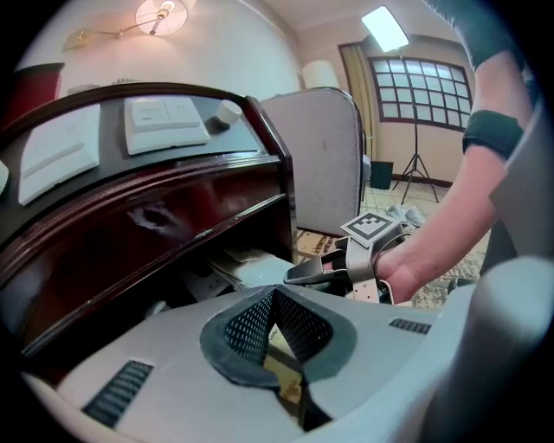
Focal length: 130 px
In this image, the depth of the spot at (x=371, y=227) is roughly 16 cm.
The spot at (x=187, y=245) and the spot at (x=337, y=226) sit about 58 cm from each other.
The spot at (x=371, y=227) and the spot at (x=186, y=237) sit about 23 cm from each other.
The distance separating the spot at (x=360, y=157) and the spot at (x=338, y=227) is roughly 31 cm.
